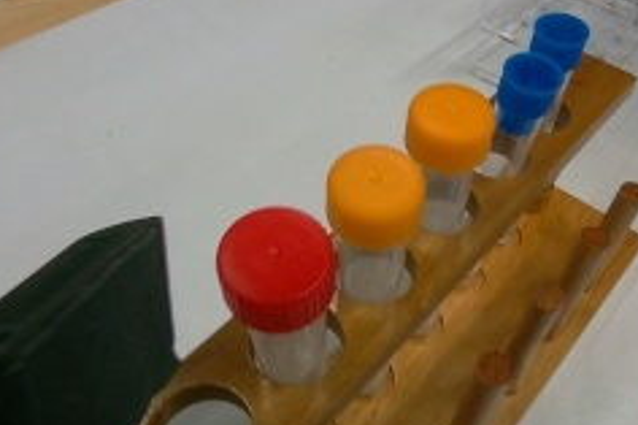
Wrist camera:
Q1. how long is the blue cap seen at x=533, y=77 actually, not in the image
Answer in a sentence.
A1. I'd say 2.2 centimeters.

Q2. How much is the width of the blue cap seen at x=533, y=77? Tell me briefly.
A2. About 1.5 centimeters across.

Q3. I'm trying to figure out if the orange-capped tube seen at x=450, y=131 or the blue cap seen at x=533, y=77 is closer to the camera. Which? Answer in a sentence.
A3. It's the orange-capped tube.

